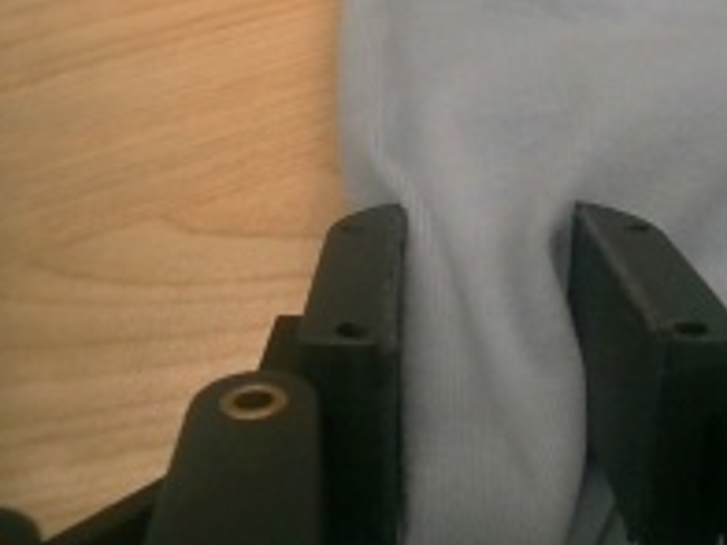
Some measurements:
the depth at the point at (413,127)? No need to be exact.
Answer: approximately 13 centimetres
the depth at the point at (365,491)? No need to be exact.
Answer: approximately 8 centimetres
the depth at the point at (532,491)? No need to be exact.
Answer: approximately 9 centimetres
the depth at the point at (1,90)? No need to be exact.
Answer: approximately 16 centimetres
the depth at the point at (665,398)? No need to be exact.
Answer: approximately 7 centimetres
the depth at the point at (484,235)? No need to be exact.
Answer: approximately 12 centimetres
